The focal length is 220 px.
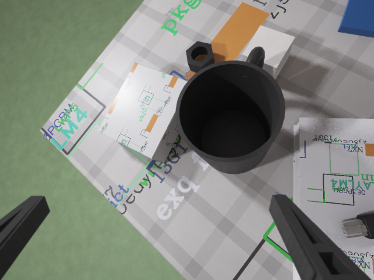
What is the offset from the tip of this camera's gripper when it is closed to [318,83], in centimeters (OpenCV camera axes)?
(15.7, -8.9, 15.2)

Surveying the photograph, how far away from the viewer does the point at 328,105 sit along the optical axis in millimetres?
237

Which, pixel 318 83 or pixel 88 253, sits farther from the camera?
pixel 88 253

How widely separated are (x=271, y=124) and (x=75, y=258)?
4.806ft

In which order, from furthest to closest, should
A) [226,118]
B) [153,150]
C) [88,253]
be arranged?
[88,253], [226,118], [153,150]

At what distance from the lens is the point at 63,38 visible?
1690mm

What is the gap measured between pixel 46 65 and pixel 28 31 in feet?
1.347

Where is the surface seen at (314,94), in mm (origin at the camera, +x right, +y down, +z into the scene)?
(140, -50, 243)

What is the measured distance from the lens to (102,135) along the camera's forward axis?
0.972 feet

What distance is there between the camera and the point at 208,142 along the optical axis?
0.837 feet

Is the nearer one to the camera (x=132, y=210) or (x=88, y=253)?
(x=132, y=210)

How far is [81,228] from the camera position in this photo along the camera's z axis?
4.262 ft

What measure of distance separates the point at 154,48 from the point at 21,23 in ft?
7.239

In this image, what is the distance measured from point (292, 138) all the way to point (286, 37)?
0.106m

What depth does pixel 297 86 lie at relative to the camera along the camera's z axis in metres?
0.250

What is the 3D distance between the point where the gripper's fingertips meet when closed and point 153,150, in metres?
0.141

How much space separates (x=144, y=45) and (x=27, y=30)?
2.090 metres

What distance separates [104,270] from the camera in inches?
47.67

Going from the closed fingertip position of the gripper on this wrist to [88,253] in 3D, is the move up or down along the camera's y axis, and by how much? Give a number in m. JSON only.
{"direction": "down", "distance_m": 0.617}

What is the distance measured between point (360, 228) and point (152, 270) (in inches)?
46.98

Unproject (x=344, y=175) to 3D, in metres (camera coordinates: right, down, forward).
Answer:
(0.139, 0.032, 0.197)

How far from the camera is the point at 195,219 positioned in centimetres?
24.3

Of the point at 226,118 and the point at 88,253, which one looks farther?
the point at 88,253

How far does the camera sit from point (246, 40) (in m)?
0.278

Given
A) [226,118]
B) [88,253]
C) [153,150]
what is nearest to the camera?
[153,150]

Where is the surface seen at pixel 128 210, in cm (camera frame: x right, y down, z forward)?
(-7.0, 8.5, 26.4)

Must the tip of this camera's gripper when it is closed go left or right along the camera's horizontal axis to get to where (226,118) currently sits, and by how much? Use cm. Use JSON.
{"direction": "right", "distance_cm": 5.7}
